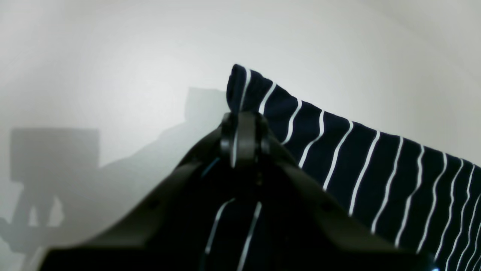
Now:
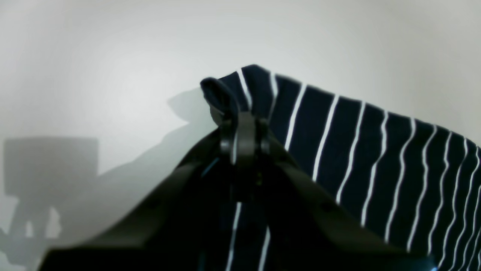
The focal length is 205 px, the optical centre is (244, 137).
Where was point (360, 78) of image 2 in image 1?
[404, 107]
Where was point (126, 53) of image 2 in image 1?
[208, 78]
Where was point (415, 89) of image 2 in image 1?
[453, 119]
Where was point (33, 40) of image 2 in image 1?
[135, 64]
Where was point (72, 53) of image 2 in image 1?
[166, 76]
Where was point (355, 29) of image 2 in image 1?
[401, 61]
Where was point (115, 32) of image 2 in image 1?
[201, 59]
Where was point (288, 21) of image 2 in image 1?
[343, 53]
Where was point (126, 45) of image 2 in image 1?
[209, 70]
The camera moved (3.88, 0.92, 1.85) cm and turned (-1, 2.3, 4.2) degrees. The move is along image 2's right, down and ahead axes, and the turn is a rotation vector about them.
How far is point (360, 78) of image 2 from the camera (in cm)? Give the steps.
Match in image 1: (404, 107)
Lens distortion: small
Corrected for the turn = (404, 107) rotated by (1, -2.3, -4.2) degrees = (389, 93)
Shift in x = 389 - 360 = 29 px
Pixels from centre = 389 - 244 = 145 px
Depth = (focal length · move right - pixels from centre · move ahead) / shift = (205 · 3.88 - 145 · 1.85) / 29 = (795.4 - 268.25) / 29 = 527.15 / 29 = 18.2 cm
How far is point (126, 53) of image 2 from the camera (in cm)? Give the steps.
Match in image 1: (208, 78)
Lens distortion: small
Corrected for the turn = (208, 78) rotated by (1, -2.3, -4.2) degrees = (195, 77)
Shift in x = 195 - 126 = 69 px
Pixels from centre = 195 - 244 = -49 px
Depth = (focal length · move right - pixels from centre · move ahead) / shift = (205 · 3.88 - (-49) · 1.85) / 69 = (795.4 - (-90.65)) / 69 = 886.05 / 69 = 12.8 cm
